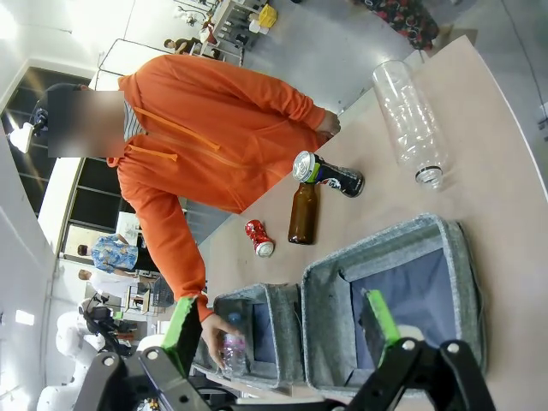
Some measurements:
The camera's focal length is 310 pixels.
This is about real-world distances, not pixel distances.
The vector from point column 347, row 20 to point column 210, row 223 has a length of 11.5 feet.
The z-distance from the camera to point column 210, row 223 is 15.6 feet.
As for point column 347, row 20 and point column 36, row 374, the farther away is point column 36, row 374.
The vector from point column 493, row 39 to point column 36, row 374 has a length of 23.5 feet.
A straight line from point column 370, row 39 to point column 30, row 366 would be 21.5 feet long.
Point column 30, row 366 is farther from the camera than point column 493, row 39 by 8.3 feet.
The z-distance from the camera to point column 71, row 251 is 16.7 feet.
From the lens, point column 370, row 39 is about 6.7 feet away.
